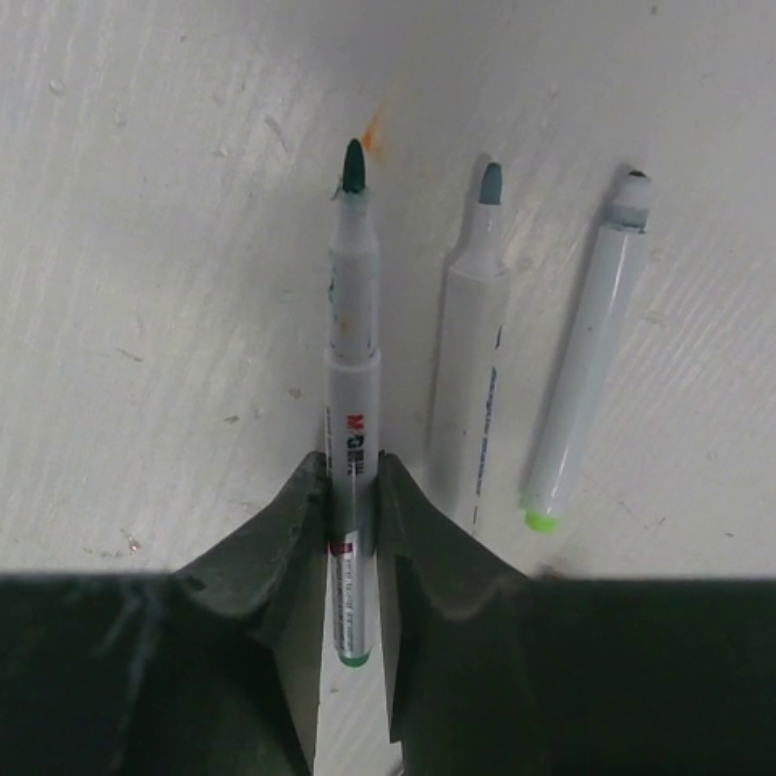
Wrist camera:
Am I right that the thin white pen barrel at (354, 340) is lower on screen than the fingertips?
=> No.
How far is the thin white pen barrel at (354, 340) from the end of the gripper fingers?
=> 41 millimetres.
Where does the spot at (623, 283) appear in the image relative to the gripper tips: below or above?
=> Above.
